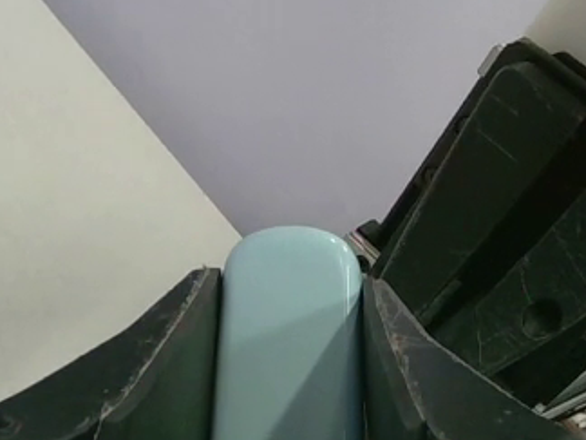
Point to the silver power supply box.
I can't answer that: there isn't a silver power supply box in the photo.
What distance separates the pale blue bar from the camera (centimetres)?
Maybe 12.3 centimetres.
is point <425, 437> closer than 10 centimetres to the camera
Yes
